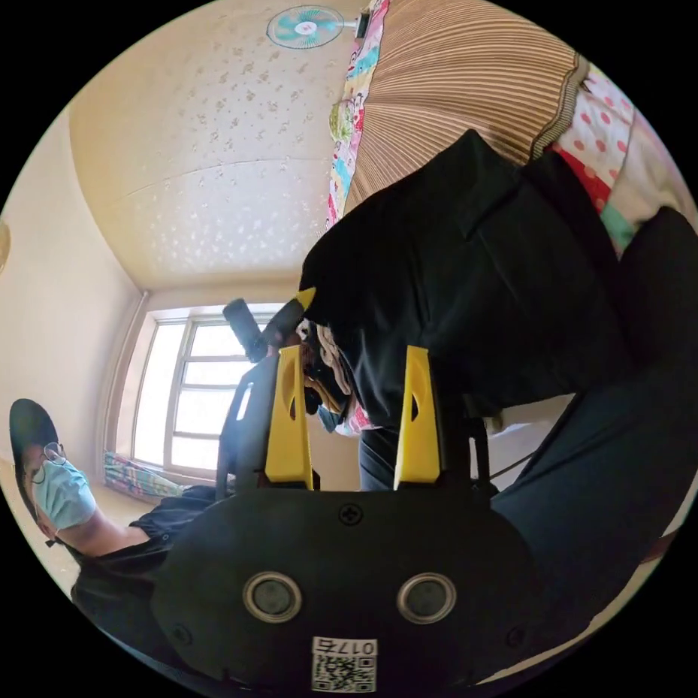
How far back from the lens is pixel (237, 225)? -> 145.2 cm or so.
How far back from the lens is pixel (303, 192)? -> 130.1 cm or so.
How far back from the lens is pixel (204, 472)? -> 136.2 cm or so.
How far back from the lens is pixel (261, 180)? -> 116.0 cm or so.
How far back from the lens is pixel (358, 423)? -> 66.9 cm or so.
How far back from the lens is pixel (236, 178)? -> 109.5 cm or so.
